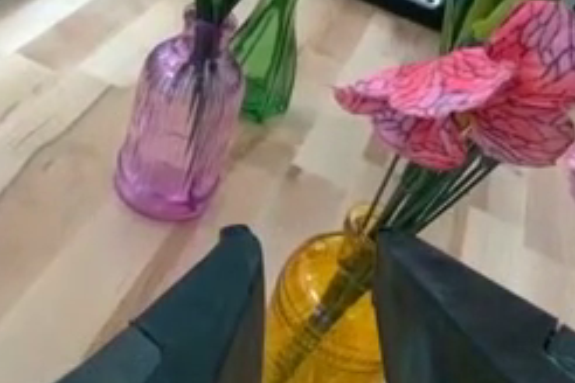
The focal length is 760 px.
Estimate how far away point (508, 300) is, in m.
0.08
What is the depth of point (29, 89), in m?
0.53
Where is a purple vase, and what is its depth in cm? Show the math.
Position in the image: (188, 99)
Edges: (135, 103), (234, 130)
Size in pixels = √((234 − 135)² + (130 − 103)²) = 103 px
True size ≈ 5.9 cm
Distance from the camera = focal length × true size ÷ size in pixels = 760 × 5.9 ÷ 103 = 43.5 cm
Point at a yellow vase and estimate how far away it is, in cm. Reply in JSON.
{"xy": [323, 363], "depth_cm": 32.2}
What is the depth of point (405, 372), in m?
0.09
